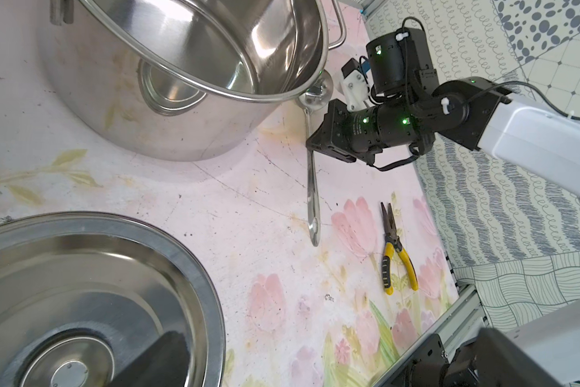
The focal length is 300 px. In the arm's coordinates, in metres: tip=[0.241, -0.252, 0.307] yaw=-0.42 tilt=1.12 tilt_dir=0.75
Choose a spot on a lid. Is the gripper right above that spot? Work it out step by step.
Lid: at (38, 304)
Spot straight below the gripper: (145, 352)
Offset right in the picture ~ -0.091 m
Offset up in the picture ~ 0.032 m
Picture right, in the arm's axes = (cos(yaw), sin(yaw)) = (cos(-0.42), sin(-0.42)) = (0.913, -0.408)
Picture up, in the arm's axes = (-sin(yaw), cos(yaw)) = (0.408, 0.913)
Move = offset right * picture right + offset up * picture up = -0.091 * (0.913, -0.408) + 0.032 * (0.408, 0.913) = (-0.070, 0.066) m
Target = tip + move = (0.241, -0.252) + (-0.070, 0.066) = (0.171, -0.186) m
Length of the move = sqrt((-0.070)**2 + 0.066**2) = 0.096 m
Lined up (within 0.02 m)? 0.096 >= 0.02, so no
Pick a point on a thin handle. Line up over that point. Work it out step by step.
Thin handle: at (314, 213)
Spot straight below the gripper: (145, 352)
Offset right in the picture ~ 0.189 m
Offset up in the picture ~ 0.183 m
Picture right, in the arm's axes = (cos(yaw), sin(yaw)) = (cos(-0.42), sin(-0.42)) = (0.913, -0.408)
Picture up, in the arm's axes = (-sin(yaw), cos(yaw)) = (0.408, 0.913)
Move = offset right * picture right + offset up * picture up = 0.189 * (0.913, -0.408) + 0.183 * (0.408, 0.913) = (0.247, 0.090) m
Target = tip + move = (0.241, -0.252) + (0.247, 0.090) = (0.488, -0.162) m
Length of the move = sqrt(0.247**2 + 0.090**2) = 0.263 m
Lined up before the move (within 0.02 m)? 0.263 >= 0.02, so no
